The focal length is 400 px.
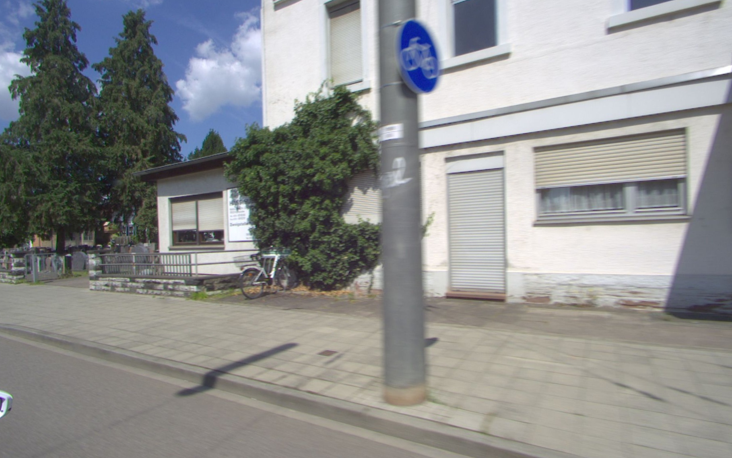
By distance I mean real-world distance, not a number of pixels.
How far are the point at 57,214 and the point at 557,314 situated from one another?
24981 millimetres

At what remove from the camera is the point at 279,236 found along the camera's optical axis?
10117mm

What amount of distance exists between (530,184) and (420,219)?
15.4ft

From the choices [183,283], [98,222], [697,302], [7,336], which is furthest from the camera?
[98,222]

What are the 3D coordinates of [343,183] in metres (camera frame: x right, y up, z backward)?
(-0.52, 1.02, -9.31)

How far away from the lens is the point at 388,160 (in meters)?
3.34

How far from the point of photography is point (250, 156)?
10076 millimetres

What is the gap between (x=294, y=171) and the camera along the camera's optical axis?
934 centimetres

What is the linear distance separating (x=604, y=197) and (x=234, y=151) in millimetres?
9941

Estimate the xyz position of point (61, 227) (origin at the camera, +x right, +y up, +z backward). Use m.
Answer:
(-17.19, 0.09, -22.14)

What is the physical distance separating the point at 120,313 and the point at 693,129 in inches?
407

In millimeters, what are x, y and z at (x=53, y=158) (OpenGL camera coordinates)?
(-17679, 3849, -22312)

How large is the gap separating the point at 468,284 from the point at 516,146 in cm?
268

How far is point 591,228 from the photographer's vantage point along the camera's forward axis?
675 cm

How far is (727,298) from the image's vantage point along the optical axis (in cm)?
583

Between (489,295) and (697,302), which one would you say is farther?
(489,295)

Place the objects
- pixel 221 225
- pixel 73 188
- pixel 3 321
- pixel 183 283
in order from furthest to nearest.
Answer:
pixel 73 188, pixel 221 225, pixel 183 283, pixel 3 321

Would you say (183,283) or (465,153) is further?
(183,283)

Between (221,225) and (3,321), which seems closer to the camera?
(3,321)

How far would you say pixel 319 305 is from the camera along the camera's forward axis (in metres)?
7.83

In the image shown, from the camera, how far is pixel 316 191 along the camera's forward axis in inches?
374

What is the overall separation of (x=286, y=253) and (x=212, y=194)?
370 centimetres

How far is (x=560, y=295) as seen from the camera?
6.94 meters
